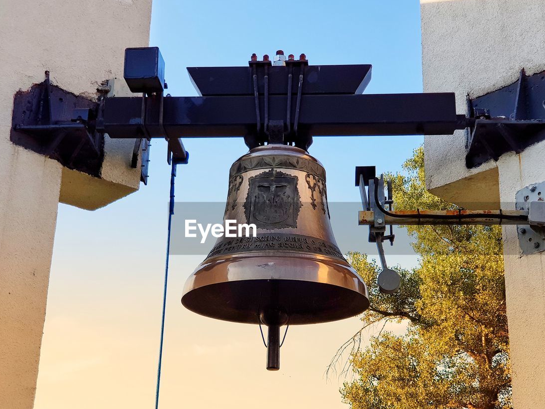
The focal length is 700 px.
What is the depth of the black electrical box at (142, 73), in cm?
311.7
